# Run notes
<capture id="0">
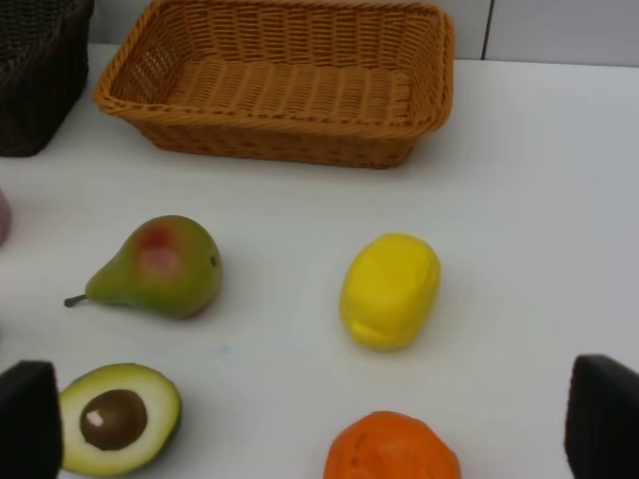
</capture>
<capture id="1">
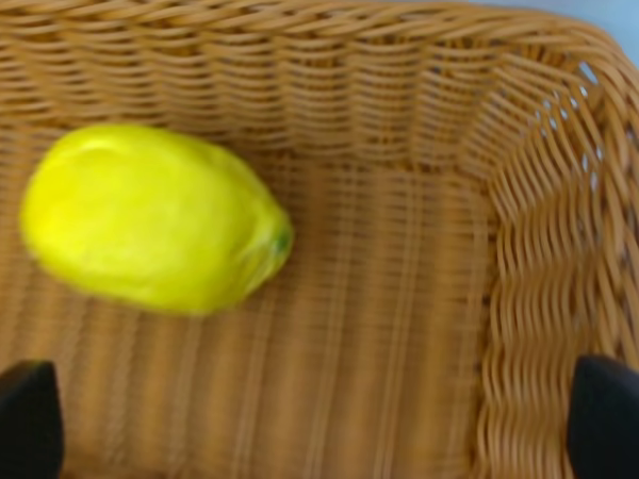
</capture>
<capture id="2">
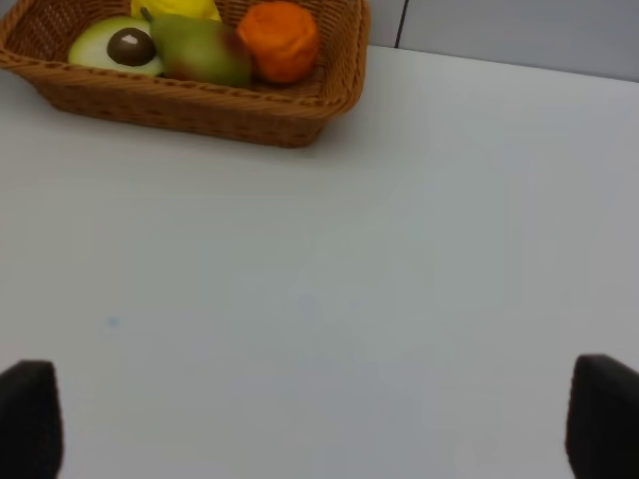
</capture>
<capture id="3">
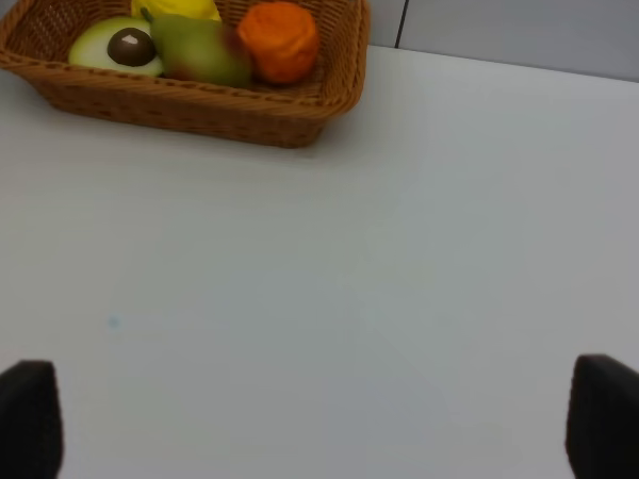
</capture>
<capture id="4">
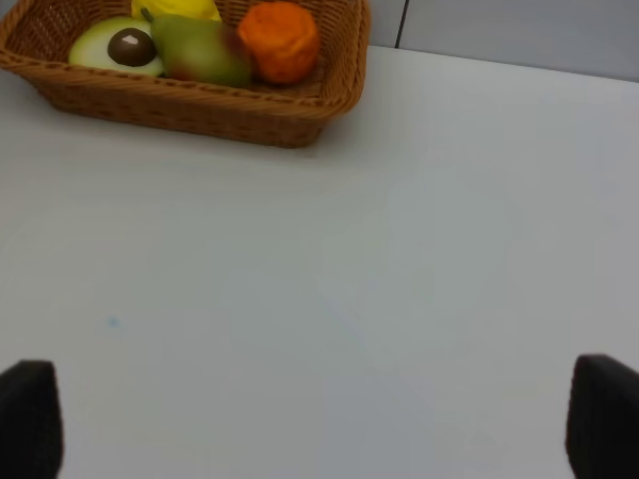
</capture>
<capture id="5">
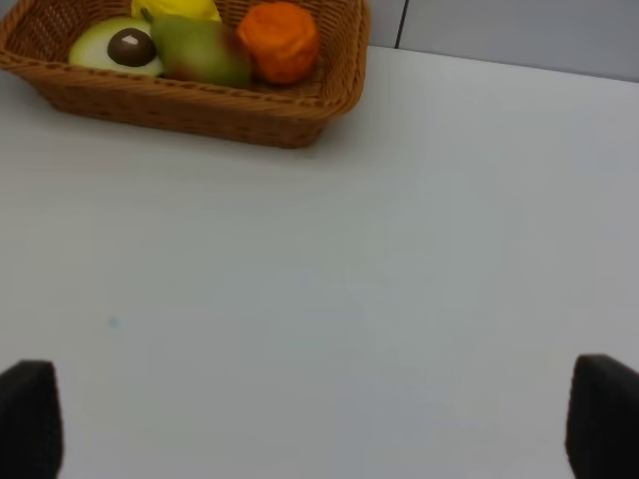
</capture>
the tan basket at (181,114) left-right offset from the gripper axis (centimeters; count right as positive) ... -9.7
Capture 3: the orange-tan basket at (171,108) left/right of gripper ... left
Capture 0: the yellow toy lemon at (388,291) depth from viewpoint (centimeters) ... 40.3
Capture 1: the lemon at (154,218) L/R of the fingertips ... left
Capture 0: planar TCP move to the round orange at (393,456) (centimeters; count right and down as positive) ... (4.6, 16.4)
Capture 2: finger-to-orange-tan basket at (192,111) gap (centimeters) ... 42.3
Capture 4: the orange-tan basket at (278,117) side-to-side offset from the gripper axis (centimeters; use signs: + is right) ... -1.7
